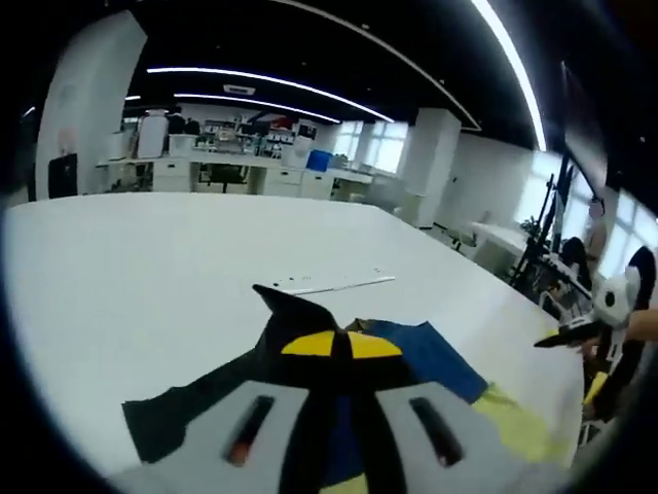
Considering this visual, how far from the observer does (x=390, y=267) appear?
1.678 feet

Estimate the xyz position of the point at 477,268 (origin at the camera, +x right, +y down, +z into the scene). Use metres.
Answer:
(0.501, 0.096, 0.662)

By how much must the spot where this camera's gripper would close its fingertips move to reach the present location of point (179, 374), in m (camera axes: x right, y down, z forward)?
(-0.162, 0.086, 0.021)

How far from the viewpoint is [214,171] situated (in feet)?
8.372

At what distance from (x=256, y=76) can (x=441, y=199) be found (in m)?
4.980

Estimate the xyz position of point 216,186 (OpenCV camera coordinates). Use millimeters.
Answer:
(-1803, -805, 2769)

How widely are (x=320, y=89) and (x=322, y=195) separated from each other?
3582 millimetres

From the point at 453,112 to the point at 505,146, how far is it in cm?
143.1

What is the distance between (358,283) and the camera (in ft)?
1.343

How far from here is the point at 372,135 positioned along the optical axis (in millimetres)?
6039

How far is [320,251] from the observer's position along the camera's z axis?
498 millimetres

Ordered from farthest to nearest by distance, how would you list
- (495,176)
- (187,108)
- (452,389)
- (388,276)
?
(187,108), (495,176), (388,276), (452,389)

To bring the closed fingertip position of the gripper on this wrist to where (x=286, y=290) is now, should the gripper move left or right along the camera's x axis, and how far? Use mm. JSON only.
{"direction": "left", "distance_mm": 81}

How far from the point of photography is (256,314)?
270 millimetres

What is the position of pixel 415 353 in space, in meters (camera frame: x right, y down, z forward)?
(0.106, 0.154, 0.256)

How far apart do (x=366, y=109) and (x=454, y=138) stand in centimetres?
247.4

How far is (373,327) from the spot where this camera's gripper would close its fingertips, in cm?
19.0

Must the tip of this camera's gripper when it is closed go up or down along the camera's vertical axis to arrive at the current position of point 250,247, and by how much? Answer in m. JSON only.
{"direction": "up", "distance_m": 0.038}

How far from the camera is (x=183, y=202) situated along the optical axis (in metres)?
0.573

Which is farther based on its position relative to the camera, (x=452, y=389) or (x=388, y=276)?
(x=388, y=276)

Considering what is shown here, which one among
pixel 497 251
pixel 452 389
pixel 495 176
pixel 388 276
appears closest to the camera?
pixel 452 389

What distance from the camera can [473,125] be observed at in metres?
3.880

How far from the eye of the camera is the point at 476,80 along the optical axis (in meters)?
2.220

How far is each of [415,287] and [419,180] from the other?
4256mm

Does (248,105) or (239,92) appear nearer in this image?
(239,92)

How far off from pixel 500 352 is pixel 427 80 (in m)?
4.271

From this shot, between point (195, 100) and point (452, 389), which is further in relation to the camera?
point (195, 100)
